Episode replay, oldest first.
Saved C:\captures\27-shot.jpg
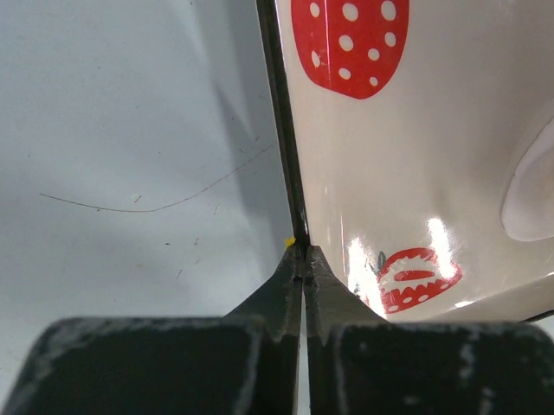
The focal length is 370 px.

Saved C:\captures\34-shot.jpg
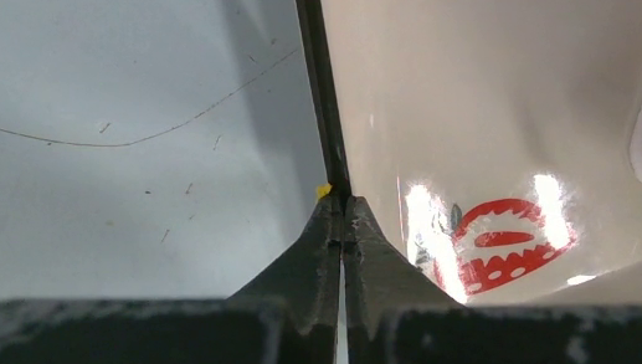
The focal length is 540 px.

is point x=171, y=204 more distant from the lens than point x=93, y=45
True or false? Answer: true
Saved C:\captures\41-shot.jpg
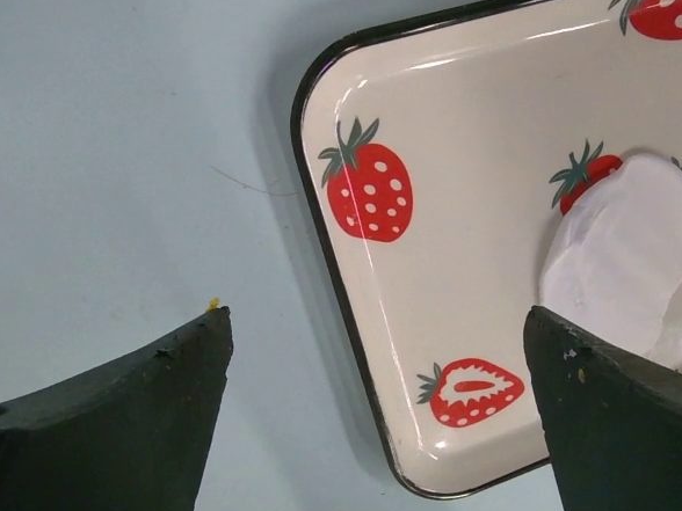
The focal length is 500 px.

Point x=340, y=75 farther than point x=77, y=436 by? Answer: 154 millimeters
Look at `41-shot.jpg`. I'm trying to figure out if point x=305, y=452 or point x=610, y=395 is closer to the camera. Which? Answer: point x=610, y=395
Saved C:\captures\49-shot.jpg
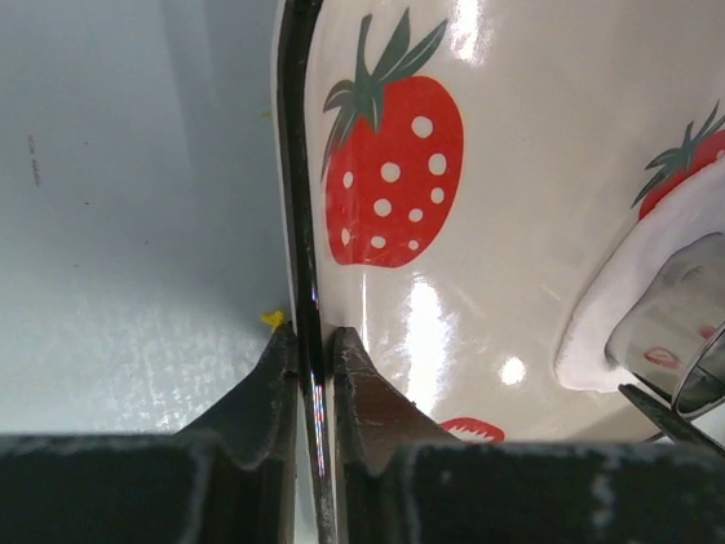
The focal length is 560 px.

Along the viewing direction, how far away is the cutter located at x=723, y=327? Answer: 197 millimeters
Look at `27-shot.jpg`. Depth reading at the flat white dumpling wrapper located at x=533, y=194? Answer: 176 millimeters
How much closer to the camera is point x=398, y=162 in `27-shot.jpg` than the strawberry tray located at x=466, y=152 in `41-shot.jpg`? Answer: 103 millimeters
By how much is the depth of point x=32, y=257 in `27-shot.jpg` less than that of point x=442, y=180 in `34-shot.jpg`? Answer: 29 millimeters
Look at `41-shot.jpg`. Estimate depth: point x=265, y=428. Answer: 284 millimeters
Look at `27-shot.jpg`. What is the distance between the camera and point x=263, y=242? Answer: 163 millimeters
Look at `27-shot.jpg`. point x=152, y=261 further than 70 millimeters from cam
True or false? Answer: true
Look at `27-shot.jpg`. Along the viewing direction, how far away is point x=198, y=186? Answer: 143 millimeters
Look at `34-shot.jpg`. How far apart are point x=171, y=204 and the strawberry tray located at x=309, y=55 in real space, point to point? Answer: 59 millimeters
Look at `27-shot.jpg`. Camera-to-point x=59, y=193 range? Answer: 133 millimeters
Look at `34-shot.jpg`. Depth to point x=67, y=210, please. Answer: 151 millimeters
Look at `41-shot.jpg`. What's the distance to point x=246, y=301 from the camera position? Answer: 263 millimeters
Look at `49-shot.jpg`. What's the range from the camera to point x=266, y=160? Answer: 118 millimeters
